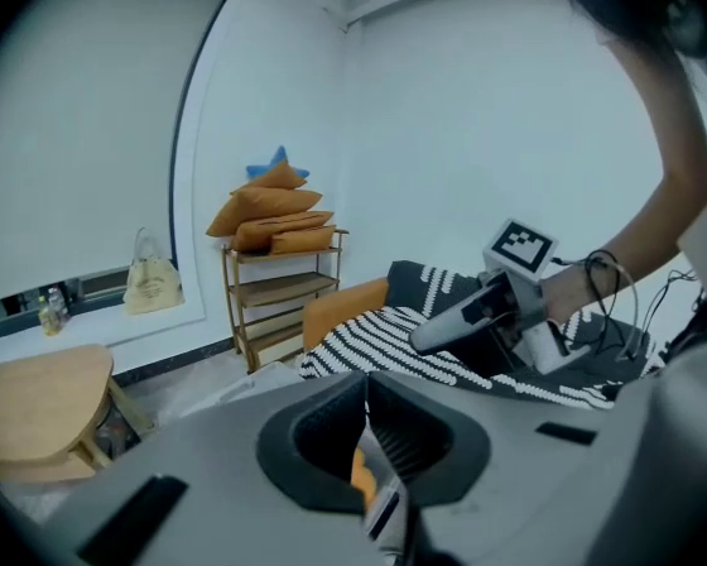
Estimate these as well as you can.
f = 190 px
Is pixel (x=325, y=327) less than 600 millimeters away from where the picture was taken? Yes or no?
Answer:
No
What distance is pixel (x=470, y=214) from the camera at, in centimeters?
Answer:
It's about 87.0 centimeters away.
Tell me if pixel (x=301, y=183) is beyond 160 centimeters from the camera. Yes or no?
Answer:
No
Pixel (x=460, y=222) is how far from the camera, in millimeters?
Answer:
Looks like 914 millimeters.
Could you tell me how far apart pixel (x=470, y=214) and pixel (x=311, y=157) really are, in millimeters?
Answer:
Best guess: 1091 millimeters.
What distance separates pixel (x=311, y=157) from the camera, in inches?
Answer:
It's 45.7 inches away.
